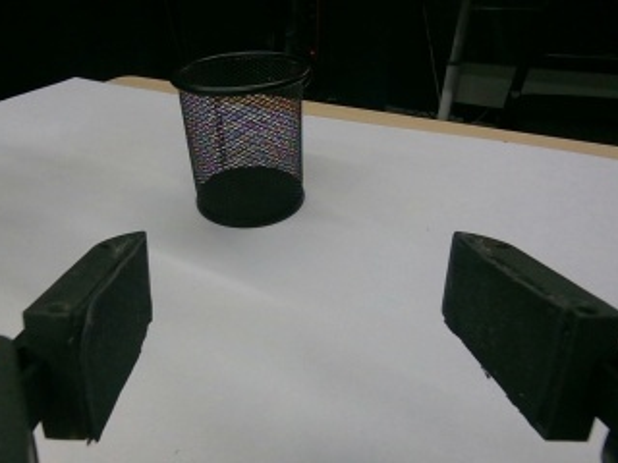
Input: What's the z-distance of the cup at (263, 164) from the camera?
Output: I'd say 0.27 m.
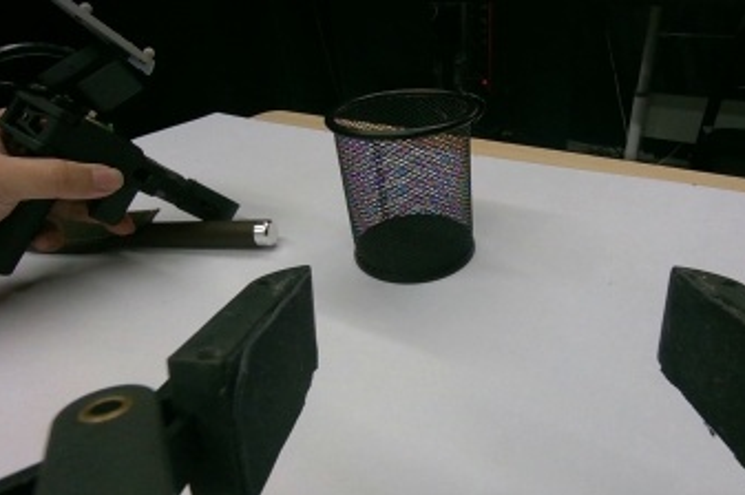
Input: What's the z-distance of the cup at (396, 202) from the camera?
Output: I'd say 0.27 m.
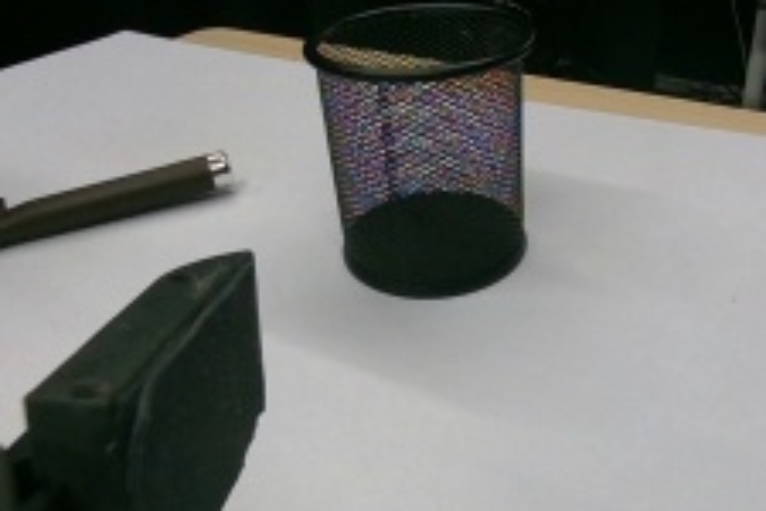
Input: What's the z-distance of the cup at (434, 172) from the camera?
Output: I'd say 0.28 m.
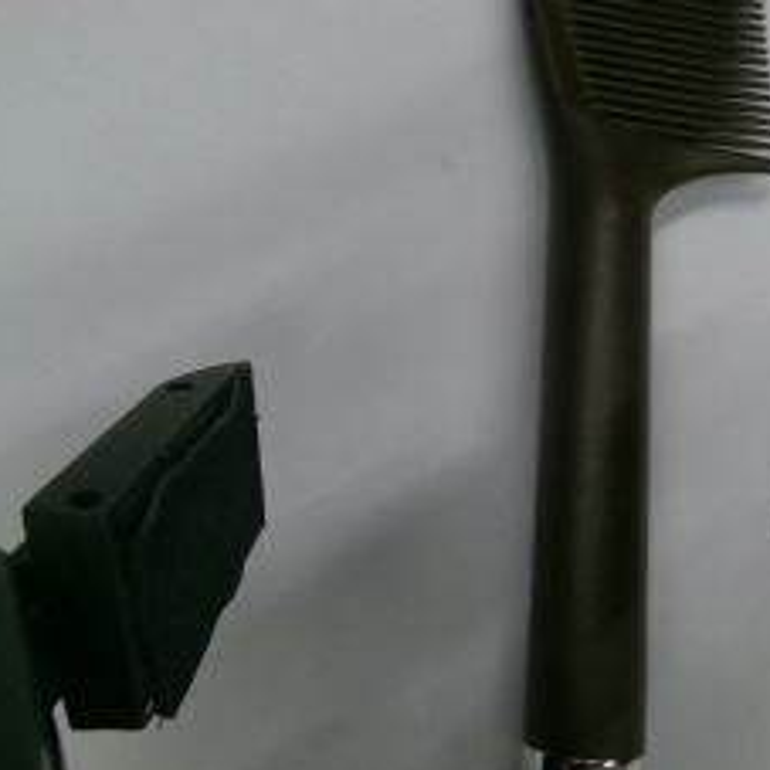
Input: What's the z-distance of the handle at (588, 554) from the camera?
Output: I'd say 0.12 m.
